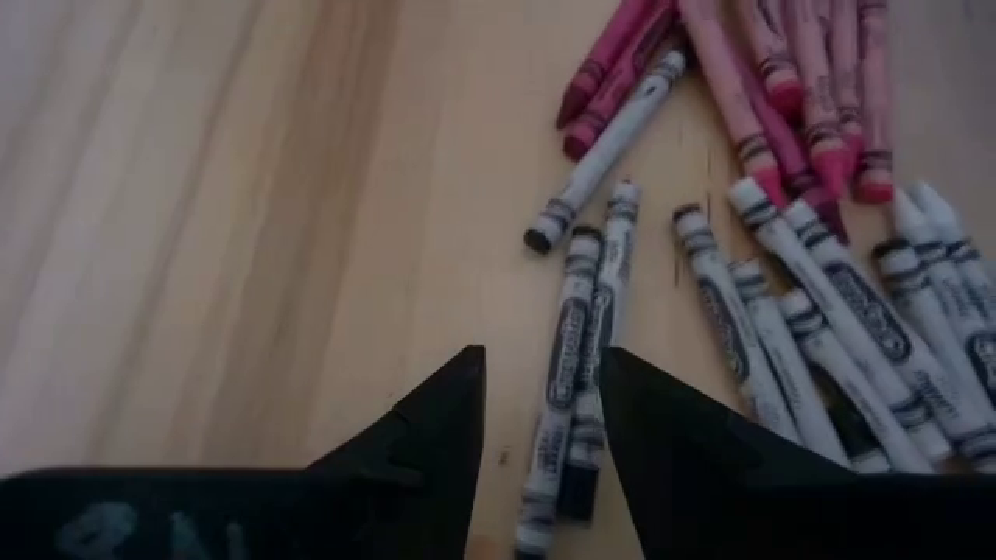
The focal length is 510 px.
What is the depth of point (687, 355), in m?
0.132
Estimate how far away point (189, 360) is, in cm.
13.0
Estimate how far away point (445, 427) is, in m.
0.069
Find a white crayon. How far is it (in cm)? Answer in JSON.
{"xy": [772, 232], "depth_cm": 13.7}
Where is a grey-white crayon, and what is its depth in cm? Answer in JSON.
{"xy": [565, 204], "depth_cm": 14.1}
